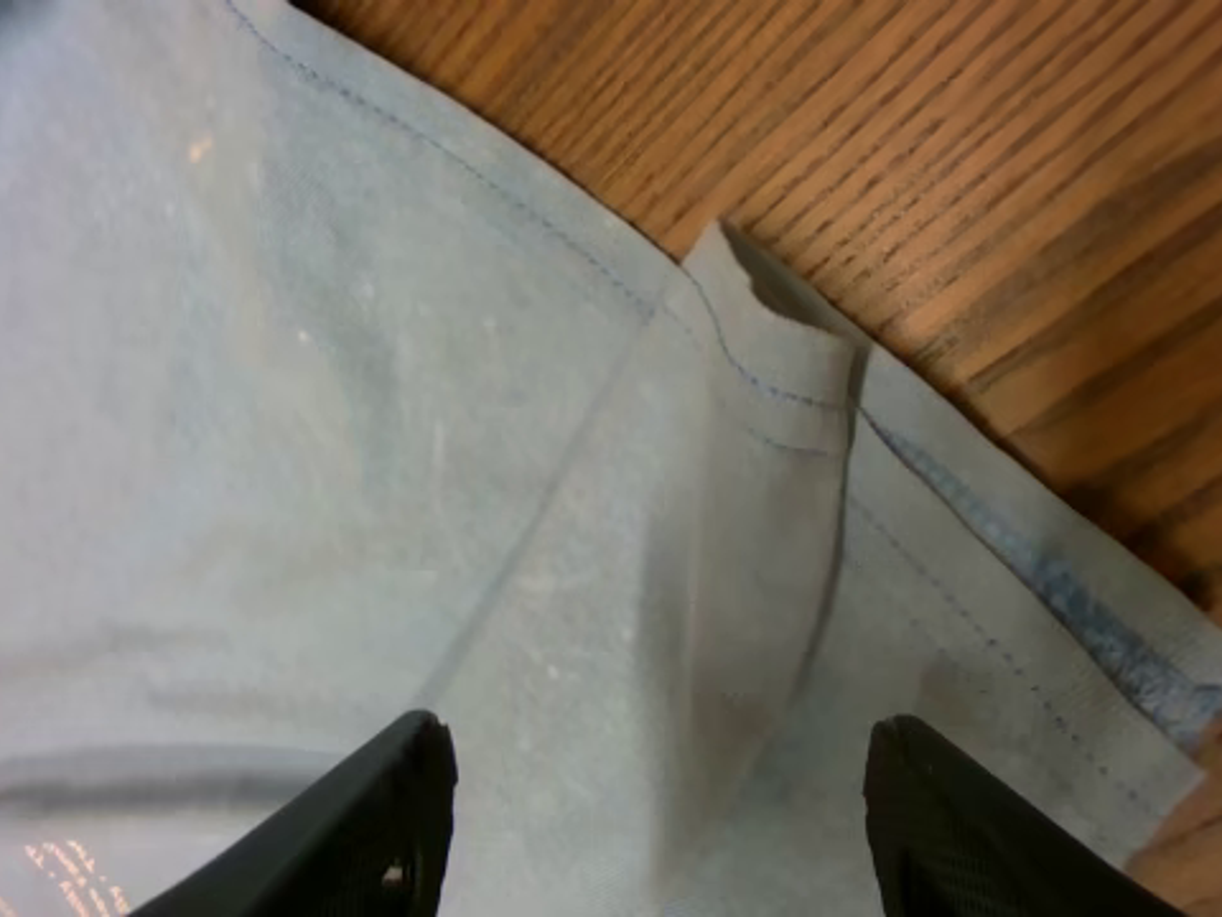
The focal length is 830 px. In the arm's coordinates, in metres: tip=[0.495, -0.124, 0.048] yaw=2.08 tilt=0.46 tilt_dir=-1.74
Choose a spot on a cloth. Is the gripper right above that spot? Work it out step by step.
Cloth: pixel (334, 454)
Going straight down, the gripper lands at: (760, 624)
Gap right in the picture ≈ -0.095 m
Gap up in the picture ≈ 0.022 m
Picture right, in the arm's axes = (cos(yaw), sin(yaw)) = (cos(2.08), sin(2.08)) = (-0.487, 0.873)
Picture up, in the arm's axes = (-sin(yaw), cos(yaw)) = (-0.873, -0.487)
Move = gap right × picture right + gap up × picture up = -0.095 × (-0.487, 0.873) + 0.022 × (-0.873, -0.487) = (0.027, -0.094) m
Goal = tip + move = (0.495, -0.124) + (0.027, -0.094) = (0.522, -0.218) m
Distance to move = √(0.027² + (-0.094)²) = 0.098 m
Lined up (within 0.02 m)? 0.098 ≥ 0.02, so no
